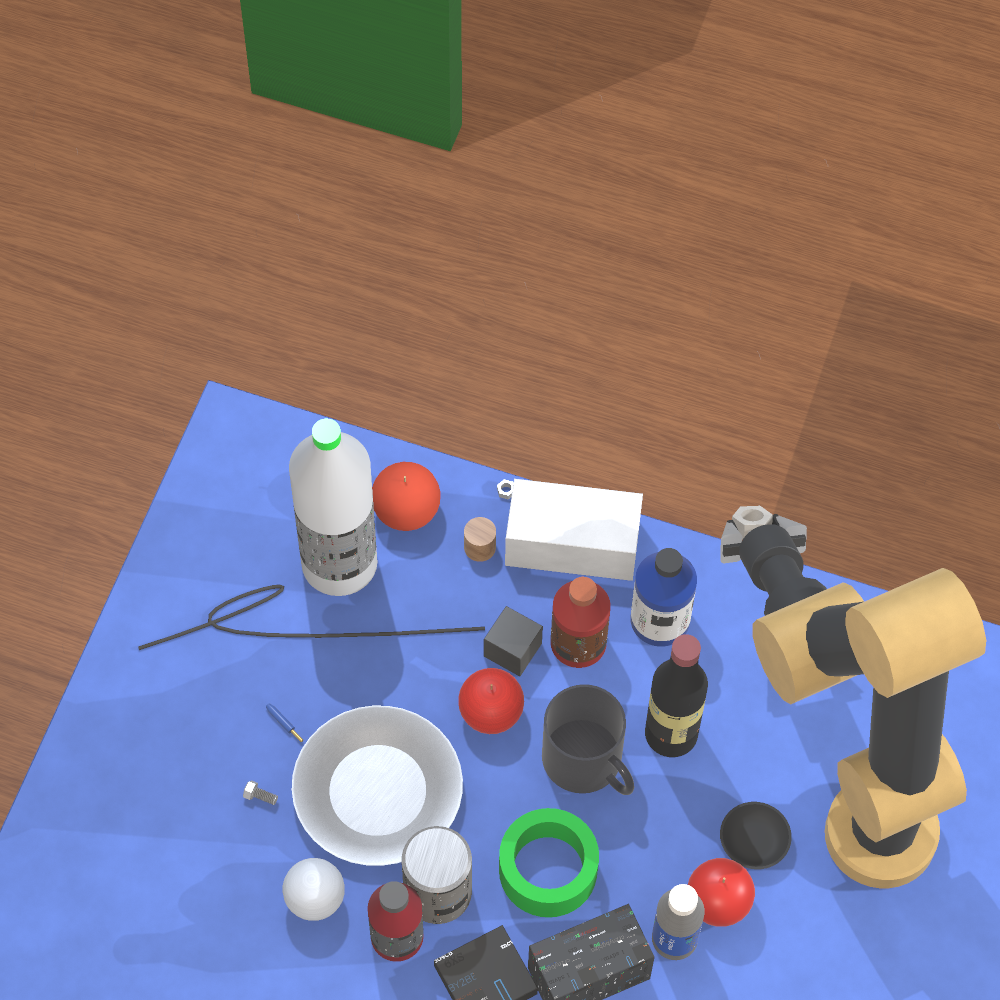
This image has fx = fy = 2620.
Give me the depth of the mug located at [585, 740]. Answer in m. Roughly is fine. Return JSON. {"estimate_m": 2.9}
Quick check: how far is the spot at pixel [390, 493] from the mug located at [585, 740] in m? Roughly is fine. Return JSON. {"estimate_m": 0.4}
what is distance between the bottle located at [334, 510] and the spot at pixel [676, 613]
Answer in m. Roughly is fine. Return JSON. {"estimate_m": 0.4}
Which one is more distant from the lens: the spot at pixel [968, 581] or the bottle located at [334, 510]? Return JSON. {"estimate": "spot at pixel [968, 581]"}
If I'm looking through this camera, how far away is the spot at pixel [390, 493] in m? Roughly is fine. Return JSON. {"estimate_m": 3.0}
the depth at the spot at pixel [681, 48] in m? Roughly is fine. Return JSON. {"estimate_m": 4.3}
